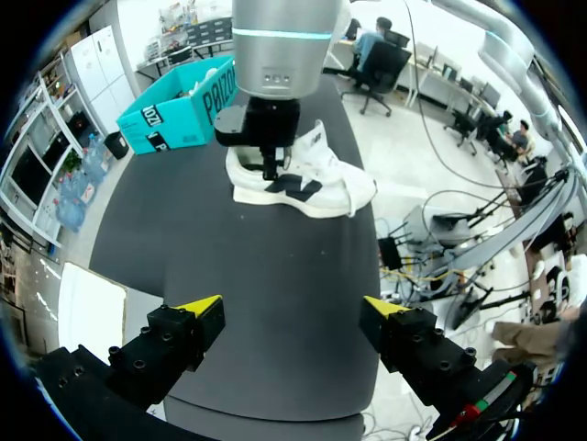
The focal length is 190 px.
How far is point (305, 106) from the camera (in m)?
0.558
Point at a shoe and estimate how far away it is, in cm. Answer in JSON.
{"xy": [318, 184], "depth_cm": 32.7}
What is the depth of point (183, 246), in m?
0.331
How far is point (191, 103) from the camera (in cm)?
32.8
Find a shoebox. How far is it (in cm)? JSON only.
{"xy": [168, 118], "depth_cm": 35.3}
